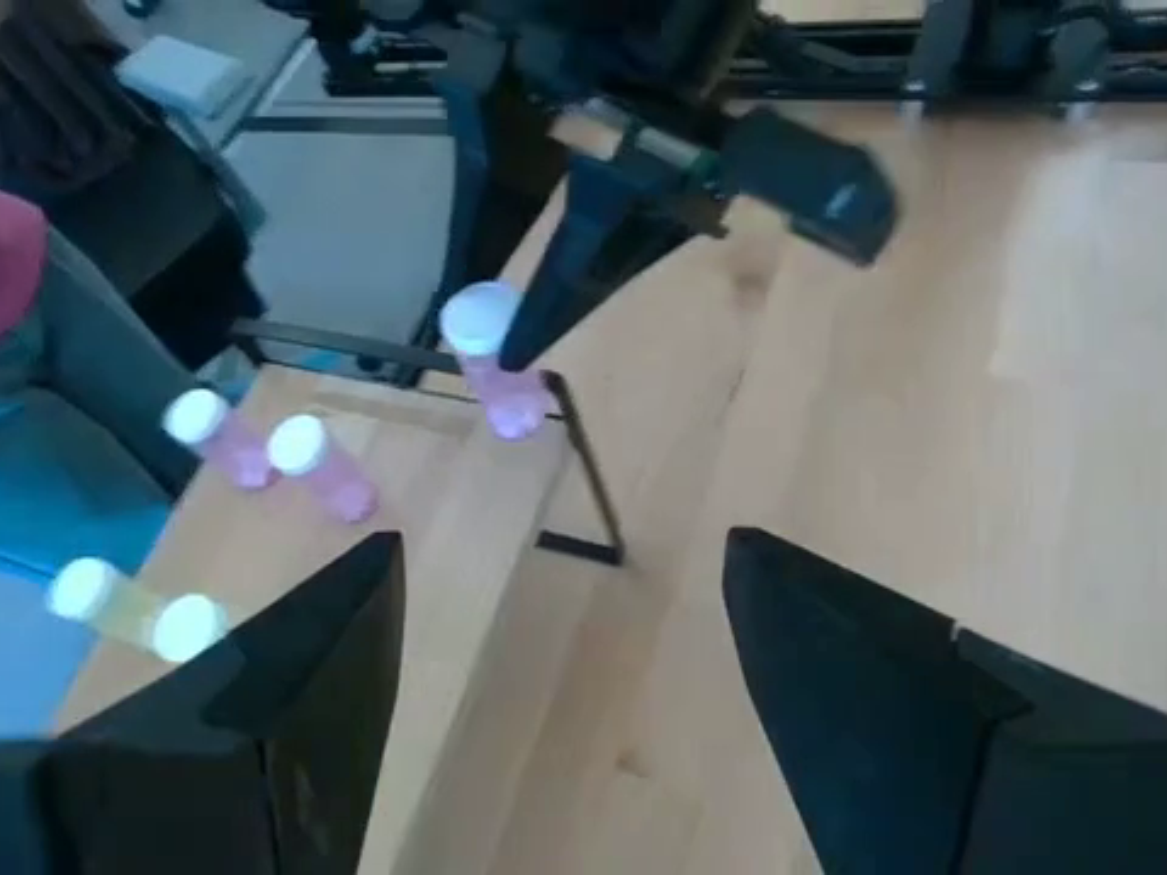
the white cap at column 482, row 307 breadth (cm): 2.4
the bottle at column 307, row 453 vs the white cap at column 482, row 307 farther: bottle
